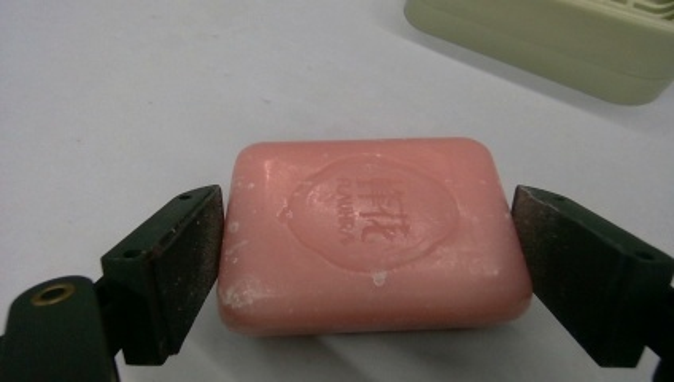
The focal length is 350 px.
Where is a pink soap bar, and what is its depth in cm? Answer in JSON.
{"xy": [372, 244], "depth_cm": 7.7}
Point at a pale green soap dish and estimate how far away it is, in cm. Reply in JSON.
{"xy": [595, 43], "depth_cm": 13.6}
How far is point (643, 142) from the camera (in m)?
0.138
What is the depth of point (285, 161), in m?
0.089
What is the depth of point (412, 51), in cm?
16.5
